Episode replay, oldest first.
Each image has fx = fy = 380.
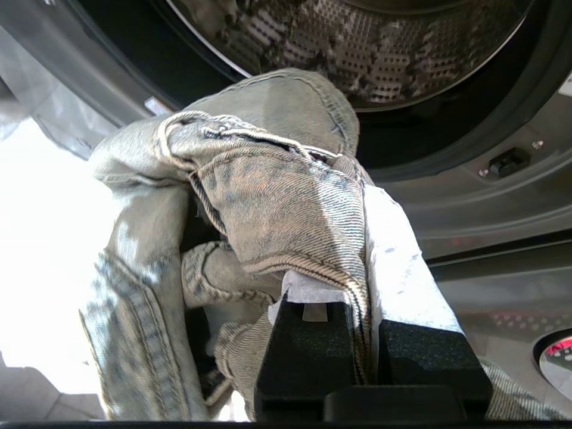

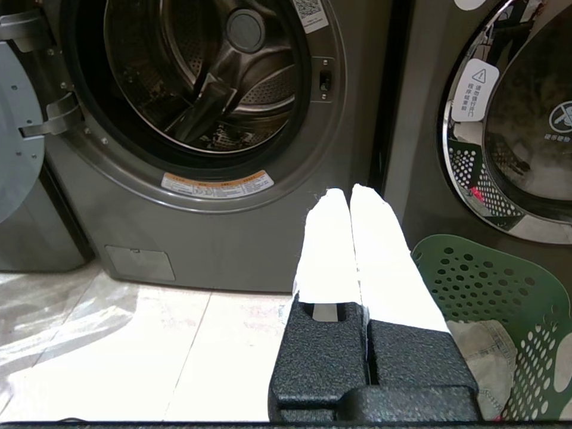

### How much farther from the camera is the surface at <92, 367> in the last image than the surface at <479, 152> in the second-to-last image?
57.2 centimeters

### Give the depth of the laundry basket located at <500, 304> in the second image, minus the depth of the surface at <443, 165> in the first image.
38.3 centimeters

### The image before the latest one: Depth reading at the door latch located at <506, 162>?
~34.6 centimeters

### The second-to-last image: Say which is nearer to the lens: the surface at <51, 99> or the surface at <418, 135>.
The surface at <418, 135>

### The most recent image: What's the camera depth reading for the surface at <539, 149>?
~64.8 centimeters

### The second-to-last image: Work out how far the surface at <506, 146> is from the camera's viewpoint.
~33.3 centimeters

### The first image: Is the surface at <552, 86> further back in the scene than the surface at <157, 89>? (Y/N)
N

